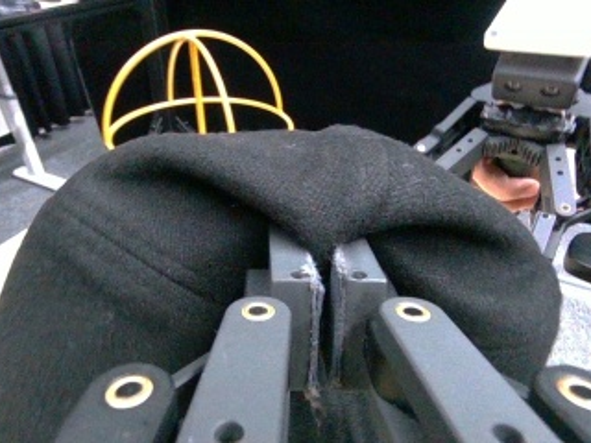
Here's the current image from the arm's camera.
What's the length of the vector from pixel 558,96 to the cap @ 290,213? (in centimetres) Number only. 21.6
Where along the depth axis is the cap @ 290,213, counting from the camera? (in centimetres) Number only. 9.0
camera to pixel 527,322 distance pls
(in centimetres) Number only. 10.0
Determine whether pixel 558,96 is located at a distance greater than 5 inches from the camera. yes
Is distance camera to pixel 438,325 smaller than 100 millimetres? yes
